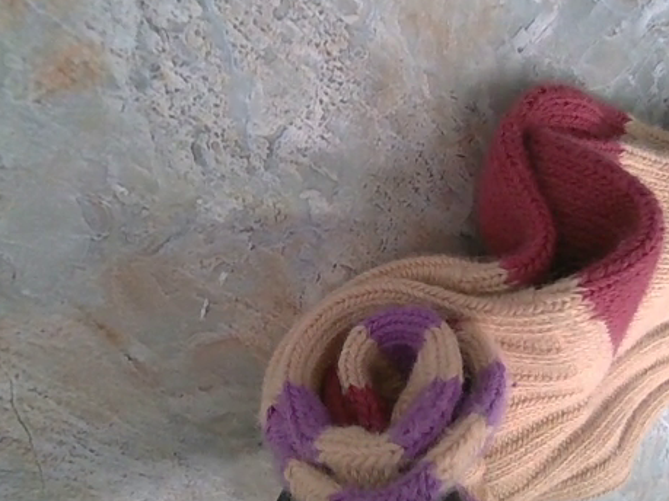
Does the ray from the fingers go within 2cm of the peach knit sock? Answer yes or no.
No.

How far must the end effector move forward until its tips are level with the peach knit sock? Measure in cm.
Along the tool axis, the peach knit sock sits beyond the tool tip by 1.1cm.

